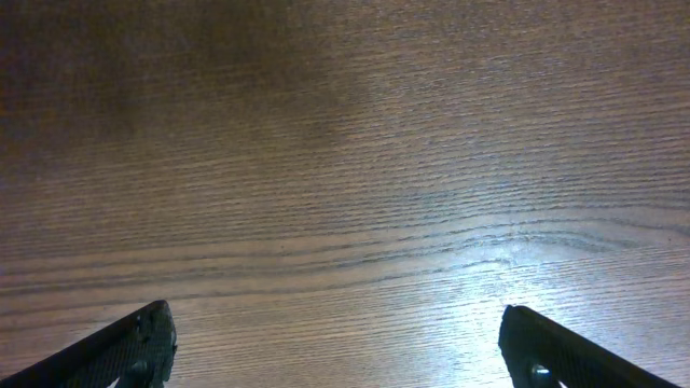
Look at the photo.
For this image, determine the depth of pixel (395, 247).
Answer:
Approximately 0.170 m
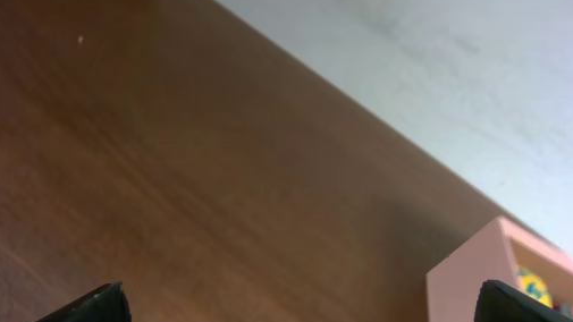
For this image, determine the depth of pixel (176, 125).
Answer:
Approximately 0.385 m
